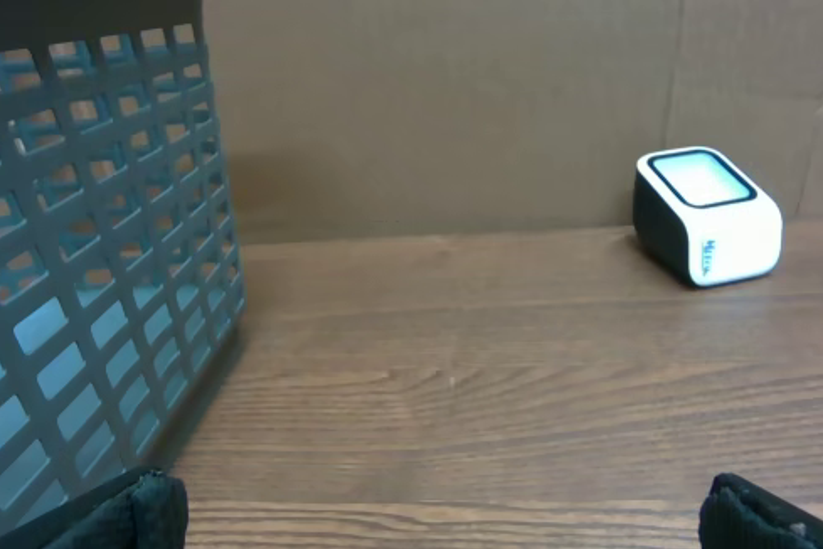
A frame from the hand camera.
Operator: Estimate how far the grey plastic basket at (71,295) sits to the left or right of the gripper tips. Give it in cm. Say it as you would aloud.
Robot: Sixteen centimetres to the left.
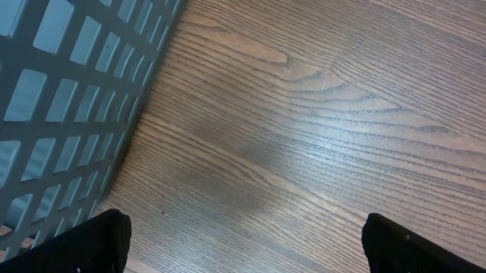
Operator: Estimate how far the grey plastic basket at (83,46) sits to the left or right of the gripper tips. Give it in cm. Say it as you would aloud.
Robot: Nine centimetres to the left.
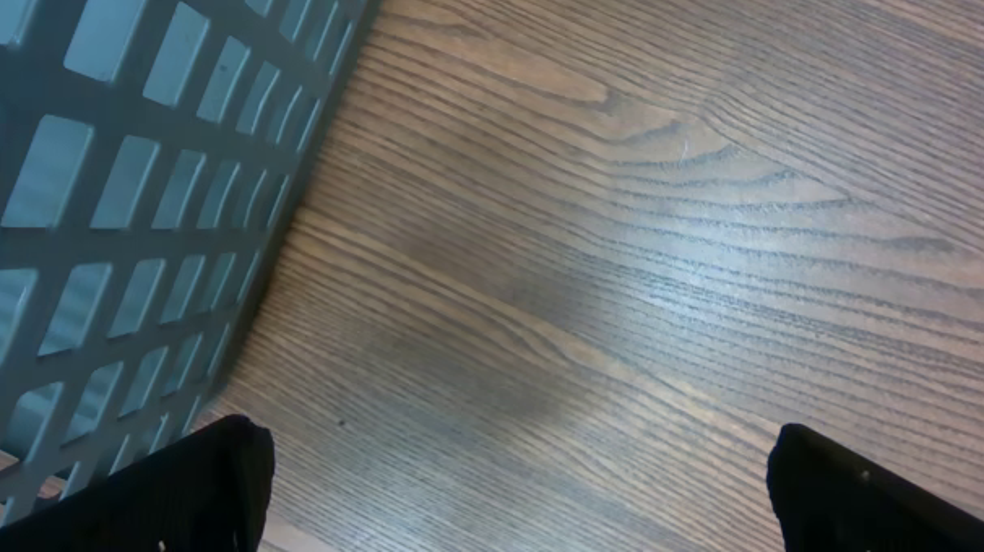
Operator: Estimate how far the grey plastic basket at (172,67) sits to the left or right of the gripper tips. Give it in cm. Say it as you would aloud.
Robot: Nine centimetres to the left.
